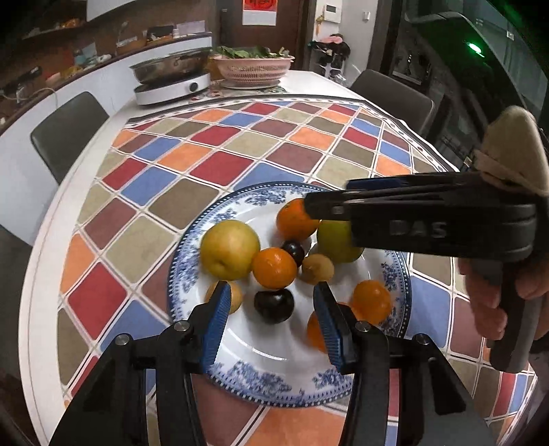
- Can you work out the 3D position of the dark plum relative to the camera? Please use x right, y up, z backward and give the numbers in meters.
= [0.001, -0.051, -0.142]
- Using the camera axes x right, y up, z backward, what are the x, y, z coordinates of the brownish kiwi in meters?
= [0.036, -0.028, -0.162]
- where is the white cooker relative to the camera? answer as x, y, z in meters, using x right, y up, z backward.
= [-0.270, 0.385, -0.426]
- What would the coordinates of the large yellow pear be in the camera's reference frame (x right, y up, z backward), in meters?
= [-0.030, -0.011, -0.147]
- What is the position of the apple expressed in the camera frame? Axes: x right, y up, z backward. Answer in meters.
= [0.051, -0.007, -0.166]
